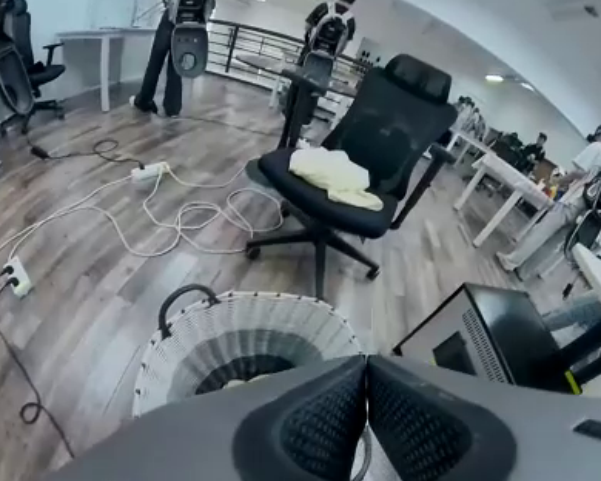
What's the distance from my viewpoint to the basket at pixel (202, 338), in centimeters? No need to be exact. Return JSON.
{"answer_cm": 53}
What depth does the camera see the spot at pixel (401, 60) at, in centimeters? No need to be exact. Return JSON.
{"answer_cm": 103}
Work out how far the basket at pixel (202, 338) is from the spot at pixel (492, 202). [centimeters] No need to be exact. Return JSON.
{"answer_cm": 509}
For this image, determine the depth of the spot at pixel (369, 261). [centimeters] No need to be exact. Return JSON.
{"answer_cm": 123}
